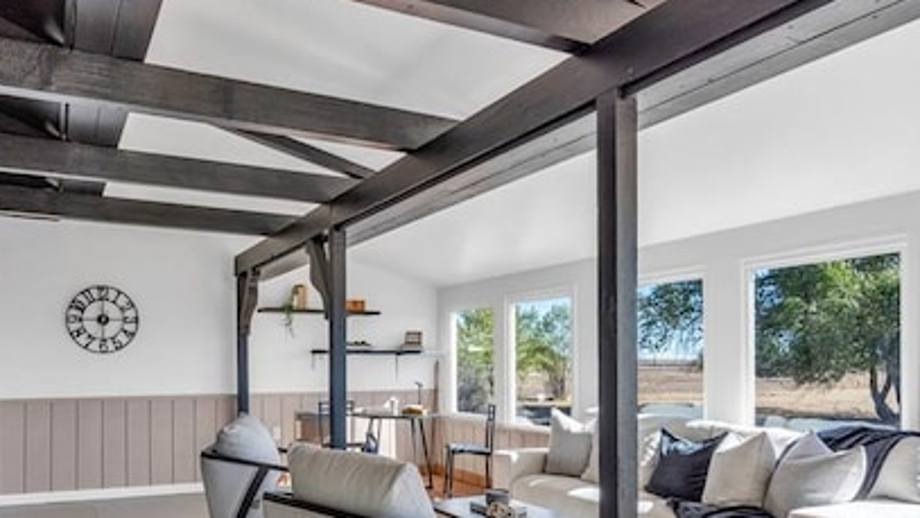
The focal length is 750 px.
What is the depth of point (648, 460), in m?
4.57
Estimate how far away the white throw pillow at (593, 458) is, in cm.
485.2
